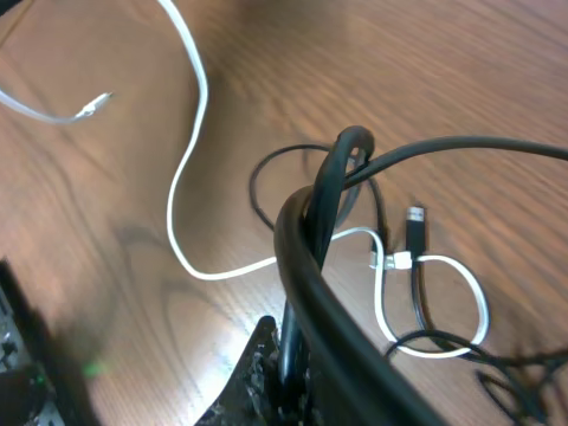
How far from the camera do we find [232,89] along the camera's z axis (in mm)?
447

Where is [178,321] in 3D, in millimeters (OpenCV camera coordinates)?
(-112, 114, 403)

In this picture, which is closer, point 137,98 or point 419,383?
point 419,383

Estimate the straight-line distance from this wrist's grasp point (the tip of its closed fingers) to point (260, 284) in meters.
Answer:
0.286

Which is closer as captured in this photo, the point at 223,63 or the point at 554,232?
the point at 554,232

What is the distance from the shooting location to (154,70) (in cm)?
50.5

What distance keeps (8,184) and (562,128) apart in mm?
692

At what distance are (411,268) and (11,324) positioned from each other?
0.468 meters

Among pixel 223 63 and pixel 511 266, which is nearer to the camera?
pixel 511 266

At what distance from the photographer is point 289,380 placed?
2.52 inches

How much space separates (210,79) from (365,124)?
20.5cm

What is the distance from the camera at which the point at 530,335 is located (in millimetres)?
286

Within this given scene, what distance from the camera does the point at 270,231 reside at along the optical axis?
0.387 m

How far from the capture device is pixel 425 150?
13.39 inches

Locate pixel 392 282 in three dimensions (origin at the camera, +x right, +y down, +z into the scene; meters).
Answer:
(0.093, 0.059, 0.332)

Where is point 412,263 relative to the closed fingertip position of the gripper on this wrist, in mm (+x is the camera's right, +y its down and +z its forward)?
(110, 8, 232)

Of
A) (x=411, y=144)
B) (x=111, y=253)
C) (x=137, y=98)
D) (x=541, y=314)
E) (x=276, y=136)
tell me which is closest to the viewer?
(x=541, y=314)

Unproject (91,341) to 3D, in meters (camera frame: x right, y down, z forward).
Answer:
(-0.224, 0.149, 0.442)

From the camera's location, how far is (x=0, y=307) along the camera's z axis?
48.5cm

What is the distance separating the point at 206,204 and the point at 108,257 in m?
0.147

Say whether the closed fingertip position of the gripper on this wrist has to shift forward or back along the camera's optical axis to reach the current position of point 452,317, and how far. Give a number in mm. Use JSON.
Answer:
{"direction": "forward", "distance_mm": 214}

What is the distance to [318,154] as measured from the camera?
38.6 cm

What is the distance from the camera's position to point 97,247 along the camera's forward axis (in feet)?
1.545

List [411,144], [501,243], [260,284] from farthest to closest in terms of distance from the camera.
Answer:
[260,284]
[411,144]
[501,243]

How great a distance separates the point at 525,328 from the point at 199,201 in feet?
1.064

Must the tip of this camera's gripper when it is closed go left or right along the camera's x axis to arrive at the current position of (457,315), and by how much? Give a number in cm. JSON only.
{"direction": "right", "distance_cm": 14.0}

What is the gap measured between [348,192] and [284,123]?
107 mm
